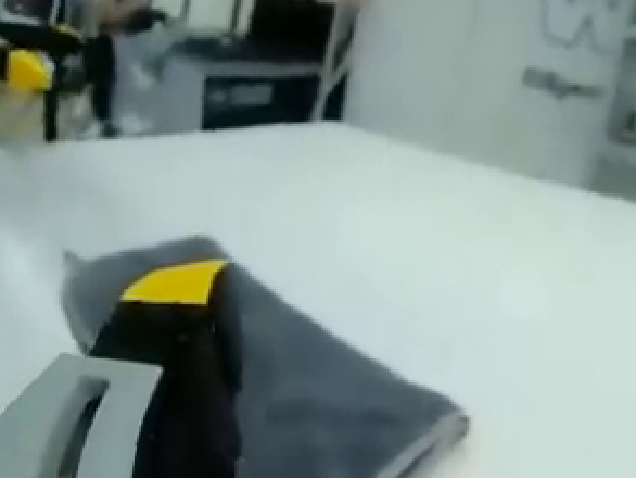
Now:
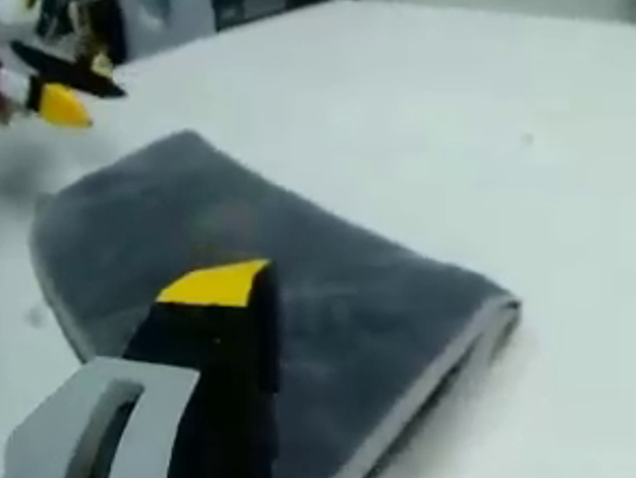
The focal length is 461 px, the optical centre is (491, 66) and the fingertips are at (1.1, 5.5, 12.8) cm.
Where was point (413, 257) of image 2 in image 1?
[393, 376]
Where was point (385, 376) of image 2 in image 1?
[370, 452]
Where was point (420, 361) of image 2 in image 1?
[393, 447]
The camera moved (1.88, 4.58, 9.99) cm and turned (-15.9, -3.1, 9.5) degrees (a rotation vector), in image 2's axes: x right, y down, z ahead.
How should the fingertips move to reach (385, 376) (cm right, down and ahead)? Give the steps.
Match in image 1: (370, 452)
Lens distortion: too large to triangulate
Estimated depth ≈ 15.4 cm
Right of the camera ≈ -4.3 cm
Down from the camera ≈ 12.7 cm
From the fingertips = (right, down, depth) - fingertips = (-4.3, 12.7, 15.4) - (1.1, 5.5, 12.8) = (-5.4, 7.2, 2.6) cm
Would the fingertips close on that exact spot? no
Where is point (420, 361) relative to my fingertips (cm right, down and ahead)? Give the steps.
Match in image 1: (393, 447)
Lens distortion: too large to triangulate
Estimated depth ≈ 16.4 cm
Right of the camera ≈ -3.0 cm
Down from the camera ≈ 12.4 cm
From the fingertips = (right, down, depth) - fingertips = (-3.0, 12.4, 16.4) - (1.1, 5.5, 12.8) = (-4.1, 6.9, 3.6) cm
Would the fingertips close on that exact spot? no
